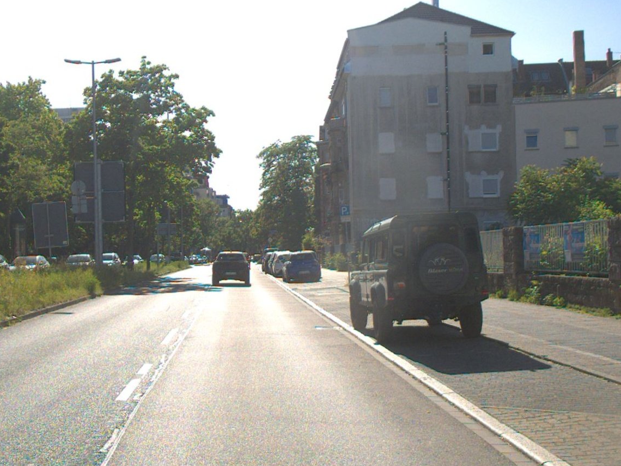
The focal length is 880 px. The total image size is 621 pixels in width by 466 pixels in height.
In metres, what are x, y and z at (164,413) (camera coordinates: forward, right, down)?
(8.27, -1.39, 1.64)

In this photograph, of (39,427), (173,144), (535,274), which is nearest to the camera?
(39,427)

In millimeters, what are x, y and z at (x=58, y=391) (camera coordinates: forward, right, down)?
(9381, -2741, 1640)

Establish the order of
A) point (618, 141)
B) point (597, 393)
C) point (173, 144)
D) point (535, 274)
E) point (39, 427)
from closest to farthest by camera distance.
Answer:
point (39, 427), point (597, 393), point (535, 274), point (173, 144), point (618, 141)

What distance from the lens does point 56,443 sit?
6.81 metres

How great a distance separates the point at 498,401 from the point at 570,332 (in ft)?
19.9

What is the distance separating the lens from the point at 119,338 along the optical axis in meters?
15.3

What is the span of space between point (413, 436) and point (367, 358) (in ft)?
17.7

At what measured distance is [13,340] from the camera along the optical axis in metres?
14.9

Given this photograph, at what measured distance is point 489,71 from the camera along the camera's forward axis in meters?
74.2

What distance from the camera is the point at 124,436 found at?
7.10m

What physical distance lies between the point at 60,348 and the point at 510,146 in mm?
64400

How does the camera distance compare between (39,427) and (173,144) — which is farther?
(173,144)

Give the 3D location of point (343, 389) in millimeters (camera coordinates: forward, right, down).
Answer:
(9776, 364, 1656)

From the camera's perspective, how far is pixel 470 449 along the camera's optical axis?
6.97 metres

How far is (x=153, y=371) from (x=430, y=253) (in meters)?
5.08

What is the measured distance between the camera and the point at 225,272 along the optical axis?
40130 mm

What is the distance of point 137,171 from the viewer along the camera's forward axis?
4945 cm

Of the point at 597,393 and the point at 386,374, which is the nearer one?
the point at 597,393

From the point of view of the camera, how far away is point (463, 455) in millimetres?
6765

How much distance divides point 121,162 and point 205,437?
147 ft

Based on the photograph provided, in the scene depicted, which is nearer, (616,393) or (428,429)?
(428,429)

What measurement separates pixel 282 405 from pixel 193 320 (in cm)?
1088
